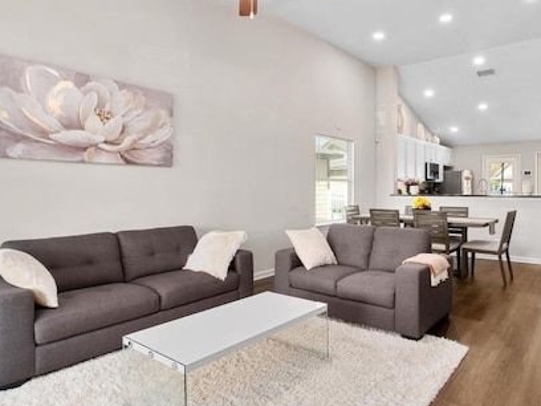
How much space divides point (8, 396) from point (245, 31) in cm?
430

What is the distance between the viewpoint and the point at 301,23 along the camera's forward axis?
5.58 m

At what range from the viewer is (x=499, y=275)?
16.1 feet

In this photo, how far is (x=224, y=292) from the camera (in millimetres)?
3597

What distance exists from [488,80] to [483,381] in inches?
272

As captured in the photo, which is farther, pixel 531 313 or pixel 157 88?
pixel 157 88

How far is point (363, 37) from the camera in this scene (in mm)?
6033

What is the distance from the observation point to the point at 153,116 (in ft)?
13.1

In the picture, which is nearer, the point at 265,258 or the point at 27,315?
the point at 27,315

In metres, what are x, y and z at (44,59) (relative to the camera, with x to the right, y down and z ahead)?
(-1.82, -1.18, 3.33)

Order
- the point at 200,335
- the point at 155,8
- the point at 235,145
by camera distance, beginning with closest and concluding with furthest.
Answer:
1. the point at 200,335
2. the point at 155,8
3. the point at 235,145

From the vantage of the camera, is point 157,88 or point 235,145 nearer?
point 157,88

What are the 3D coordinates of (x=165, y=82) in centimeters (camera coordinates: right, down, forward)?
(-107, -125, 412)

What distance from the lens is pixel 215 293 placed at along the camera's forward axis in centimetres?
351

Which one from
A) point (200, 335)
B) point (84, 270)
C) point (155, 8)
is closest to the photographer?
point (200, 335)

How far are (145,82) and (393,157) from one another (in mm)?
5037

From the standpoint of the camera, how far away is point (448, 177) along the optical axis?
767 cm

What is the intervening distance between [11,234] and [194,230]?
152 cm

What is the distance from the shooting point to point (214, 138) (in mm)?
4589

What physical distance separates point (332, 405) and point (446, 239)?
308 centimetres

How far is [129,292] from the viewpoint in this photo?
3.04 m

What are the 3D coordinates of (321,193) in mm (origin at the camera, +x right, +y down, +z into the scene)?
(864, -167, 6290)

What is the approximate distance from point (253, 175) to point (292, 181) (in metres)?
0.79
